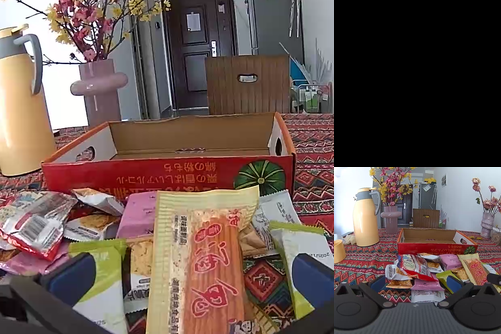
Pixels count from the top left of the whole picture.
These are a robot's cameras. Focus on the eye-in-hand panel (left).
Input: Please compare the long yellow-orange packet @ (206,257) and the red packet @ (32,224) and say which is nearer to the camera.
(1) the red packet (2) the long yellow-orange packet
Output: (2) the long yellow-orange packet
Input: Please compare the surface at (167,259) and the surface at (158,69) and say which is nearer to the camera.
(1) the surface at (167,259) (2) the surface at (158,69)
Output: (1) the surface at (167,259)
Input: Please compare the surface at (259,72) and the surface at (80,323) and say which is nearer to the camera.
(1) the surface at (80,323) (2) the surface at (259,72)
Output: (1) the surface at (80,323)
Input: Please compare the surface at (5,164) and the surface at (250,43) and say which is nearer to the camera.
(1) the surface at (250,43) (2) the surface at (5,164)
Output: (2) the surface at (5,164)
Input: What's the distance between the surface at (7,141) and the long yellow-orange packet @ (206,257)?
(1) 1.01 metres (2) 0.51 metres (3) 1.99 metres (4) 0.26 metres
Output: (2) 0.51 metres
